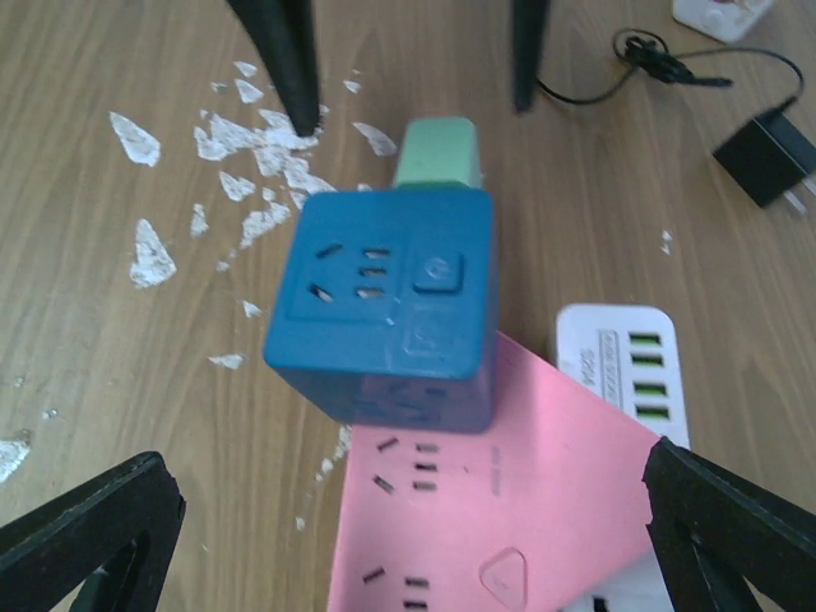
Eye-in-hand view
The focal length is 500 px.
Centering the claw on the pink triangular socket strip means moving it 1 inch right and 2 inches down.
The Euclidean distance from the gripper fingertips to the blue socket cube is 2 inches.
